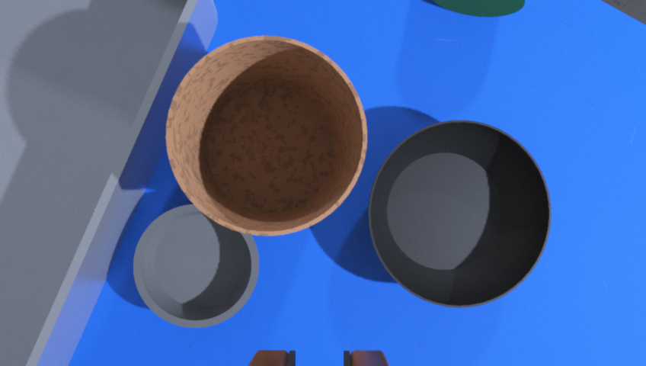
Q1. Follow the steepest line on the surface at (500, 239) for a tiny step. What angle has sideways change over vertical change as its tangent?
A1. ~41°

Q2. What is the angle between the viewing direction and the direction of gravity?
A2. ~5°

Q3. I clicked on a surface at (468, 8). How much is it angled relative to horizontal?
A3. ~90°

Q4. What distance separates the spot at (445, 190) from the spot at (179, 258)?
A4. ~15.8 centimeters

